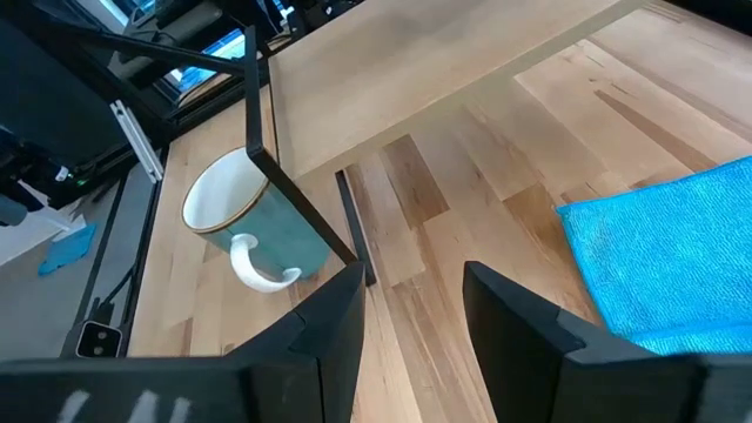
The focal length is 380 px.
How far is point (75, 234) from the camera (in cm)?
262.6
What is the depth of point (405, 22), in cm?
30.8
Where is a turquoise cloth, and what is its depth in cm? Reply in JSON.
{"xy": [659, 236], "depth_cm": 27.1}
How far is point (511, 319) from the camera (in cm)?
7.6
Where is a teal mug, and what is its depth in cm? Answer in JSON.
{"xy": [241, 215], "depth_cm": 30.1}
